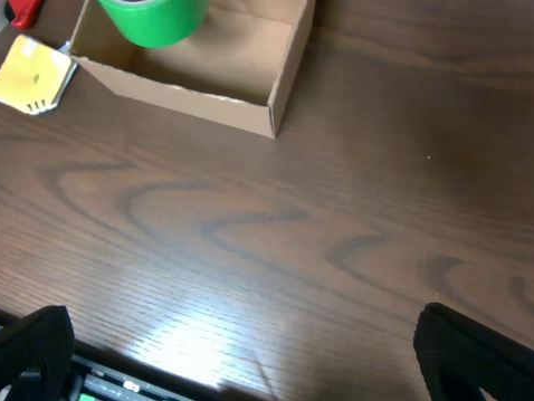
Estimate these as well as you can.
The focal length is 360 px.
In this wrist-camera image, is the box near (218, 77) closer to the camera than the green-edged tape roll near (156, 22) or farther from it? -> Farther
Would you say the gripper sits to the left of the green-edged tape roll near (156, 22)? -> No
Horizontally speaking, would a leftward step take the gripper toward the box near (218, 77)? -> Yes
